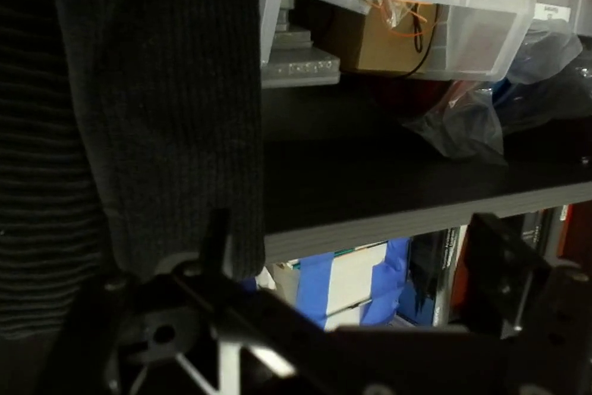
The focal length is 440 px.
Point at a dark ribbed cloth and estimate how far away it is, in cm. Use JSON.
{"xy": [161, 25], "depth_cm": 19.6}
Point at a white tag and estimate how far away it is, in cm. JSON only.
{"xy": [547, 11], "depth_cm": 46.8}
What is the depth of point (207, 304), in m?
0.10
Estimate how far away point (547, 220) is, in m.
0.62
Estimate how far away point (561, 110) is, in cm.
60.3
